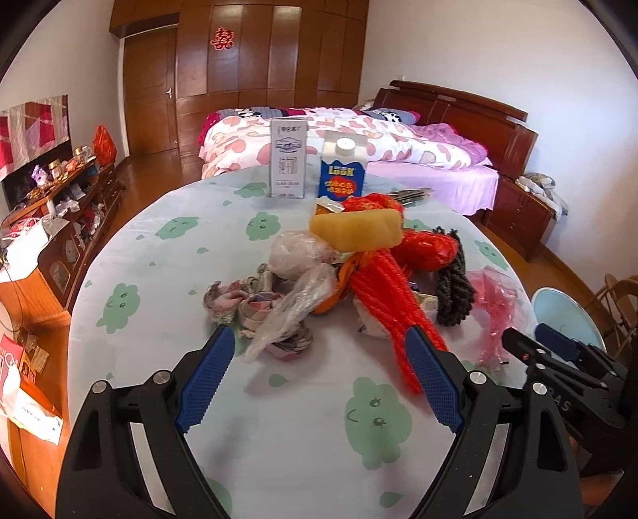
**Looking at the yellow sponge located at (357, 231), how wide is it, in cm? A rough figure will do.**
A gripper closing on the yellow sponge located at (357, 231) needs an opening of about 3 cm.

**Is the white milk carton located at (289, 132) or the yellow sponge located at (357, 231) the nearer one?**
Depth-wise, of the white milk carton located at (289, 132) and the yellow sponge located at (357, 231), the nearer is the yellow sponge.

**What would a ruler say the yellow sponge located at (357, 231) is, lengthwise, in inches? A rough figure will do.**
Measured end to end, the yellow sponge located at (357, 231) is approximately 3 in.

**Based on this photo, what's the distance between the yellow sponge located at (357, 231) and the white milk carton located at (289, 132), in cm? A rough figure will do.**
The yellow sponge located at (357, 231) and the white milk carton located at (289, 132) sit about 23 cm from each other.

